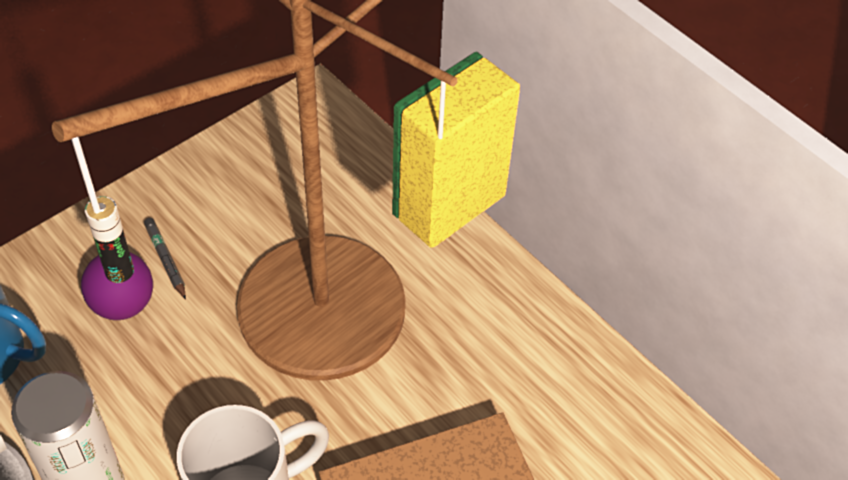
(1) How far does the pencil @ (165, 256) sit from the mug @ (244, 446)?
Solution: Roughly 20.8 centimeters
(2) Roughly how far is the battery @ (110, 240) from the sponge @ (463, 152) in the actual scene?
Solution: Roughly 21.8 centimeters
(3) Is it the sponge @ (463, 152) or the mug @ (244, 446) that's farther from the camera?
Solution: The mug
